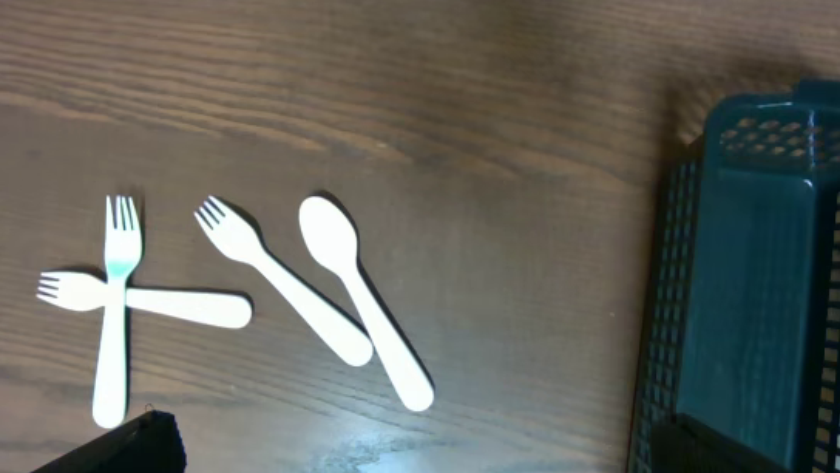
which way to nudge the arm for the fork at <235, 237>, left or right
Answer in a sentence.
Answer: To center on the fork at <235, 237>, the arm must translate left.
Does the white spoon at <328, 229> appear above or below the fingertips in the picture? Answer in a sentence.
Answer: The white spoon at <328, 229> appears above the fingertips in the picture.
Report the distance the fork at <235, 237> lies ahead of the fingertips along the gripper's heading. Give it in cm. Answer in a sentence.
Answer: Along the gripper's pointing direction, the fork at <235, 237> lies ahead of the fingertips by 24.9 cm.
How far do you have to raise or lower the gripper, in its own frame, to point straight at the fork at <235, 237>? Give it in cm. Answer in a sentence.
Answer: The TCP, moving up or down in the gripper's frame to center on the fork at <235, 237>, needs to go 6.6 cm down.
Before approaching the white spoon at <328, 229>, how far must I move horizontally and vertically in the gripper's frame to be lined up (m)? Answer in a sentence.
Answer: The in-plane displacement from the gripper axis to the white spoon at <328, 229> amounts to 0.055 m to the left and 0.059 m down.
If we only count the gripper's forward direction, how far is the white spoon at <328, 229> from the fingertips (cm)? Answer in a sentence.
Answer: Along the tool axis, the white spoon at <328, 229> sits beyond the tool tip by 24.9 cm.
